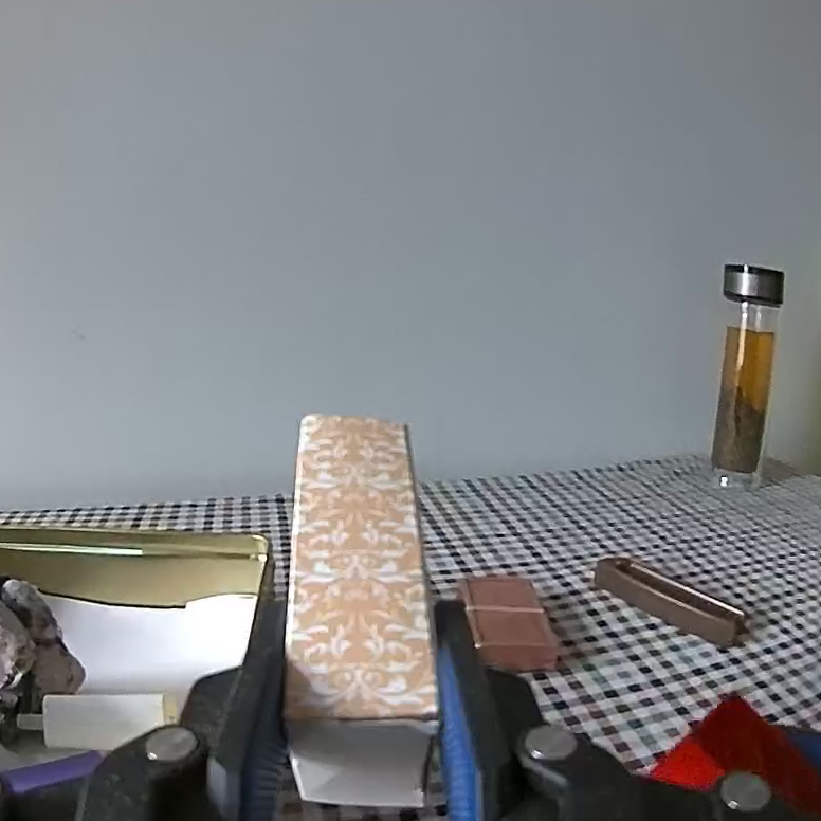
1. In the picture, would the stone at (25, 651) be moved right or left to get to the patterned box at (364, 582)?
A: right
B: left
A: right
2. Moving the gold tin at (126, 545) toward the patterned box at (364, 582): is that a move to the left or to the right in this view?
A: left
B: right
B: right
3. Compared with 10 mm, is the patterned box at (364, 582) wider?
A: Yes
B: No
A: Yes
4. In terms of distance from the camera, is the gold tin at (126, 545) closer or farther than the patterned box at (364, 582)?
A: farther
B: closer
A: farther
5. Measured from the camera, is the stone at (25, 651) farther or closer than the gold tin at (126, 545)?
A: farther
B: closer
B: closer
